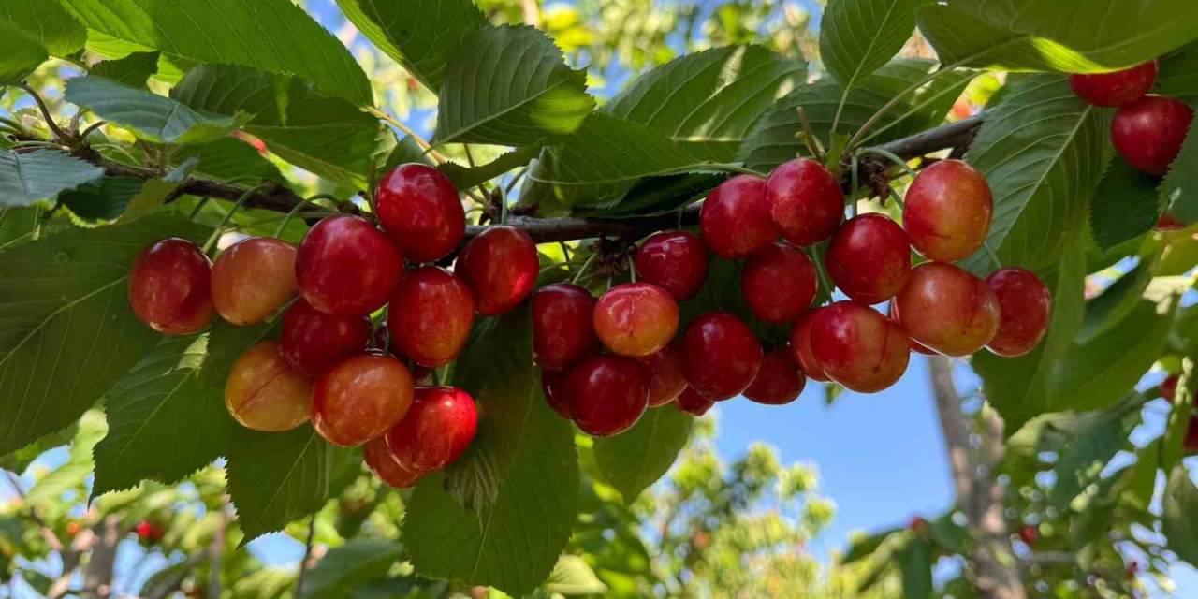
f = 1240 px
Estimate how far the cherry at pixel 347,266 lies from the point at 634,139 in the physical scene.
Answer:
2.8 inches.
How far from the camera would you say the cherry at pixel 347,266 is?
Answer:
9.5 inches.
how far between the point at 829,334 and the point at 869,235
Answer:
0.9 inches.
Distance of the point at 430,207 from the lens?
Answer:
9.8 inches.
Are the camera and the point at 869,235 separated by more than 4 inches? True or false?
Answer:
True.
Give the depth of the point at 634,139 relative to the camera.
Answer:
10.8 inches.
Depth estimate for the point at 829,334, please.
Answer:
10.1 inches.
